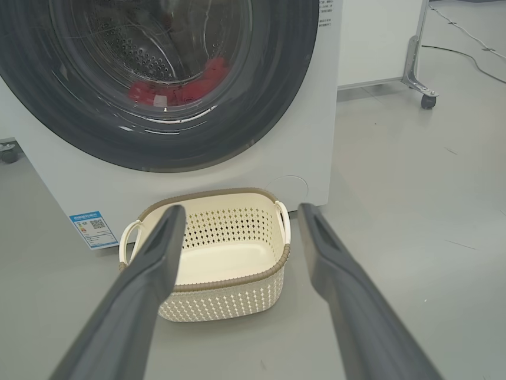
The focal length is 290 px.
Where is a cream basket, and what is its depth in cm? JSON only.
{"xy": [237, 234], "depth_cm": 64.0}
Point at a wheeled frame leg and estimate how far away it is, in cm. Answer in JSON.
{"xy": [410, 81], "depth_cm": 113.4}
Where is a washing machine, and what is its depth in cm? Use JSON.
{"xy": [154, 59], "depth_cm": 51.2}
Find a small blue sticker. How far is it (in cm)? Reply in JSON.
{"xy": [91, 224], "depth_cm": 61.3}
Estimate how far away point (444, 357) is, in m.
0.431
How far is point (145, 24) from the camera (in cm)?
47.6
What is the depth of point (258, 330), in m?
0.499
